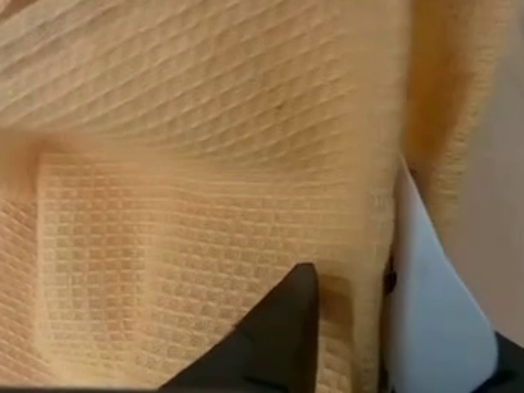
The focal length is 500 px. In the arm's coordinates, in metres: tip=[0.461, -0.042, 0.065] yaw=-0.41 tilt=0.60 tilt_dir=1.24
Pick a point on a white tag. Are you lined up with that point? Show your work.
White tag: pixel (428, 341)
Going straight down, the gripper lands at: (346, 295)
Error right in the picture ~ 0.012 m
Error up in the picture ~ -0.009 m
Picture right, in the arm's axes = (cos(yaw), sin(yaw)) = (cos(-0.41), sin(-0.41)) = (0.917, -0.399)
Picture up, in the arm's axes = (-sin(yaw), cos(yaw)) = (0.399, 0.917)
Move = error right * picture right + error up * picture up = 0.012 * (0.917, -0.399) + (-0.009) * (0.399, 0.917) = (0.007, -0.013) m
New position = tip + move = (0.461, -0.042) + (0.007, -0.013) = (0.468, -0.055) m
Length of the move = sqrt(0.007**2 + (-0.013)**2) = 0.015 m
Lined up (within 0.02 m)? 0.015 < 0.02, so yes
